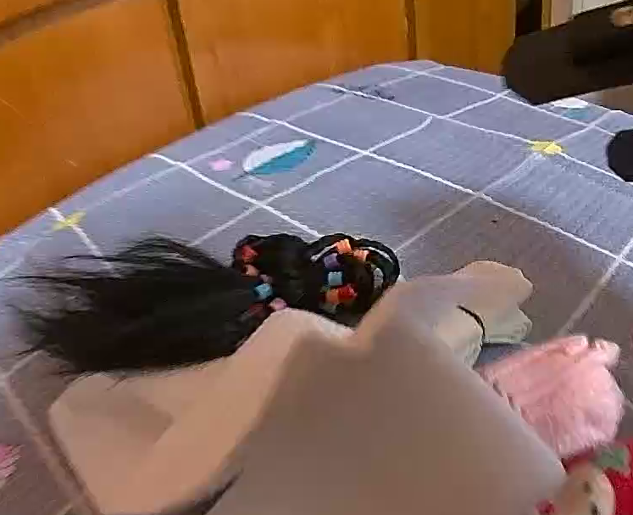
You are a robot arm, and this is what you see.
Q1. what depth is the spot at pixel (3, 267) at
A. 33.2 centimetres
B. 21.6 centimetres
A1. A

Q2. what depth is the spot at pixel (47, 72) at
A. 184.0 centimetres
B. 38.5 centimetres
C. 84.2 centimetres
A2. B

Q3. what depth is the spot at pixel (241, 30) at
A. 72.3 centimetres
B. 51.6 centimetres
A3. B

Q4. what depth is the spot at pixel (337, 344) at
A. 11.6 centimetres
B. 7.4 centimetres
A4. A

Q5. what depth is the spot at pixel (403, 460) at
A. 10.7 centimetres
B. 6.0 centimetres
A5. A

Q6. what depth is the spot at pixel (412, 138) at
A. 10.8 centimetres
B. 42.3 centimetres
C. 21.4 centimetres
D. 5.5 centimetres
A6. B

